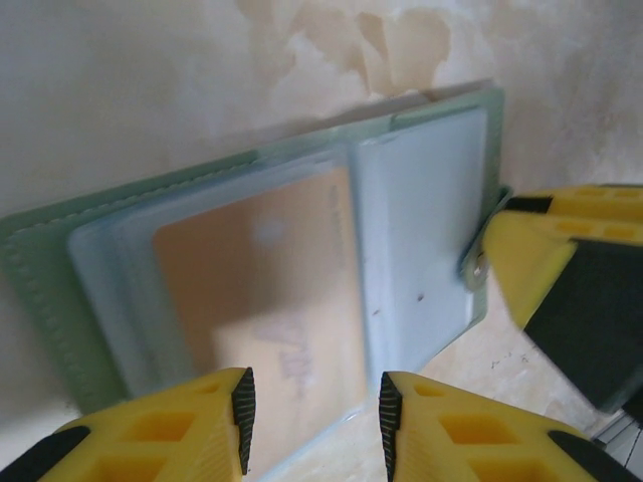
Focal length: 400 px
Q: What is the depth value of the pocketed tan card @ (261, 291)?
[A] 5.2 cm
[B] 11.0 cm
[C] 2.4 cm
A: [B] 11.0 cm
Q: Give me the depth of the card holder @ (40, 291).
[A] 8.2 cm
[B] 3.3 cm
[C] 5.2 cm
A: [A] 8.2 cm
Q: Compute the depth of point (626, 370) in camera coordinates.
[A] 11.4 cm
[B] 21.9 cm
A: [A] 11.4 cm
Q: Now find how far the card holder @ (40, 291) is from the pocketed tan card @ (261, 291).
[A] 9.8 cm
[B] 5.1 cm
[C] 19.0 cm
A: [B] 5.1 cm
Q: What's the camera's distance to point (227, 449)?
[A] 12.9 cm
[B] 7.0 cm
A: [B] 7.0 cm
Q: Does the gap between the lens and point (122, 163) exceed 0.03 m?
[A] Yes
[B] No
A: [A] Yes
